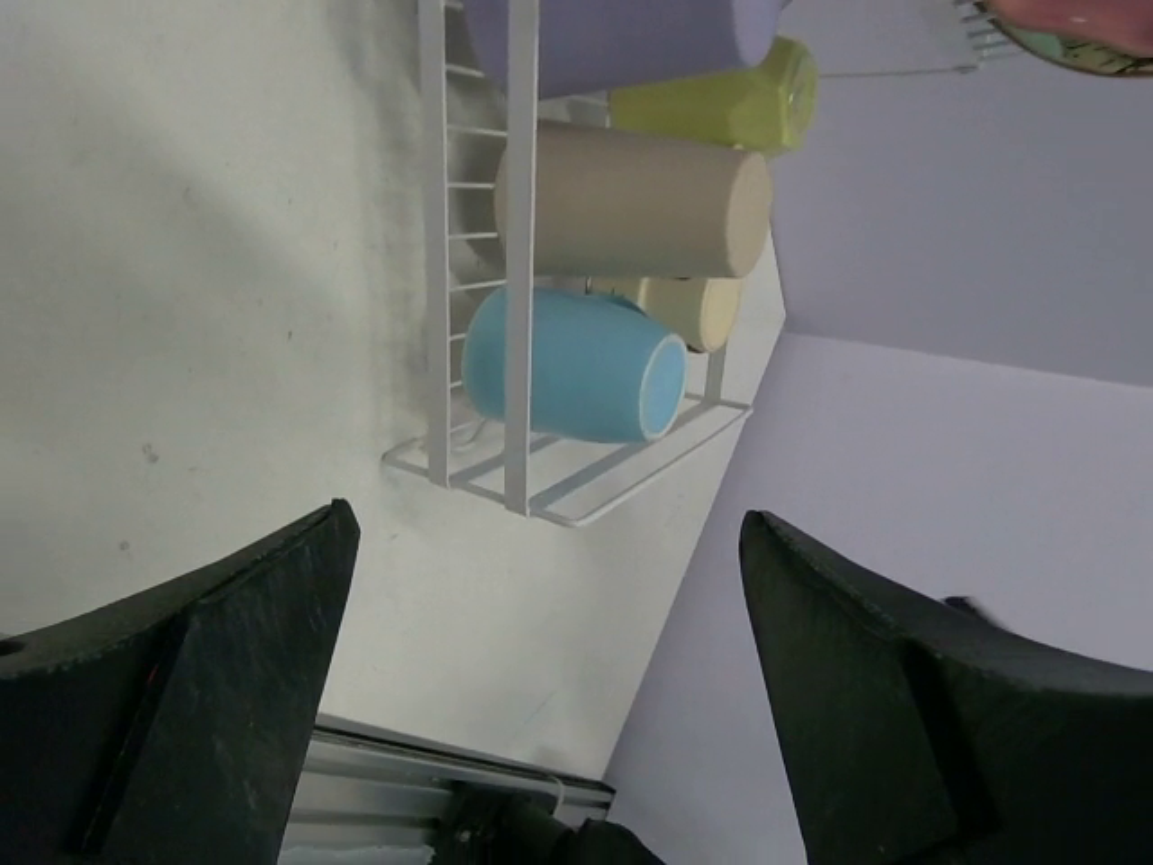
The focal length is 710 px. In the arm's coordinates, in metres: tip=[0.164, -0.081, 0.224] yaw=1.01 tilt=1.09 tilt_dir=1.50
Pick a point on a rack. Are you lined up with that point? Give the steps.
Rack: pixel (510, 476)
Going straight down, the gripper lands at: (35, 344)
Error right in the image ≈ 0.145 m
Error up in the image ≈ -0.092 m
Image right, in the arm's axes = (cos(yaw), sin(yaw)) = (cos(1.01), sin(1.01)) = (0.532, 0.847)
Image up, in the arm's axes = (-sin(yaw), cos(yaw)) = (-0.847, 0.532)
Move = error right × image right + error up × image up = 0.145 × (0.532, 0.847) + (-0.092) × (-0.847, 0.532) = (0.155, 0.074) m
Target = tip + move = (0.164, -0.081) + (0.155, 0.074) = (0.319, -0.007) m
Length of the move = √(0.155² + 0.074²) = 0.172 m
Lined up (within 0.02 m)? 0.172 ≥ 0.02, so no
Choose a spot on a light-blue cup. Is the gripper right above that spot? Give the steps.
Light-blue cup: pixel (609, 368)
Going straight down, the gripper lands at: (35, 344)
Error right in the image ≈ 0.187 m
Error up in the image ≈ -0.041 m
Image right, in the arm's axes = (cos(yaw), sin(yaw)) = (cos(1.01), sin(1.01)) = (0.532, 0.847)
Image up, in the arm's axes = (-sin(yaw), cos(yaw)) = (-0.847, 0.532)
Move = error right × image right + error up × image up = 0.187 × (0.532, 0.847) + (-0.041) × (-0.847, 0.532) = (0.134, 0.137) m
Target = tip + move = (0.164, -0.081) + (0.134, 0.137) = (0.298, 0.056) m
Length of the move = √(0.134² + 0.137²) = 0.192 m
Lined up (within 0.02 m)? 0.192 ≥ 0.02, so no
